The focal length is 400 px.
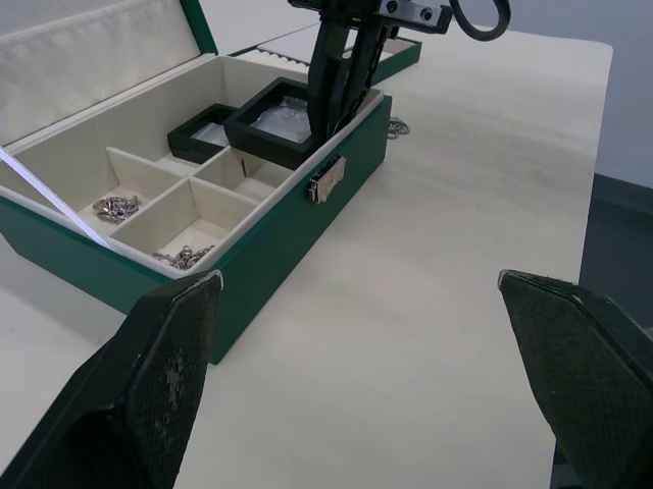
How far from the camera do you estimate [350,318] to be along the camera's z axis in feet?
0.75

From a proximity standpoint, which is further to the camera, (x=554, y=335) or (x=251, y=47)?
(x=251, y=47)

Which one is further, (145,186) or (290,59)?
(290,59)

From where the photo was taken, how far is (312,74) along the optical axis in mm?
248

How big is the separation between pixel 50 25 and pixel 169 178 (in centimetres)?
12.5

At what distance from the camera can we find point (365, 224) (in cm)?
28.7

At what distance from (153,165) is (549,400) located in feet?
0.85

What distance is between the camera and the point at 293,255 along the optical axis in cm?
24.2

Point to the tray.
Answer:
(400, 47)

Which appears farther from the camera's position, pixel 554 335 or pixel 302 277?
pixel 302 277

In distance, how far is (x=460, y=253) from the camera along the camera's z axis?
0.871 feet

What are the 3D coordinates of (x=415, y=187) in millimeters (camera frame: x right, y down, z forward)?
(71, -44, 318)

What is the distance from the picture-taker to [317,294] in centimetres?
24.1

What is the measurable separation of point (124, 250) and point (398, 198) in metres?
0.20

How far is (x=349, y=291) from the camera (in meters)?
0.24

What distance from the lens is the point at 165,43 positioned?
32.5 centimetres

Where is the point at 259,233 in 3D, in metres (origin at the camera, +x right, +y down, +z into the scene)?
(-0.032, -0.005, 0.198)

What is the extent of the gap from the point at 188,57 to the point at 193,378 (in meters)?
0.34
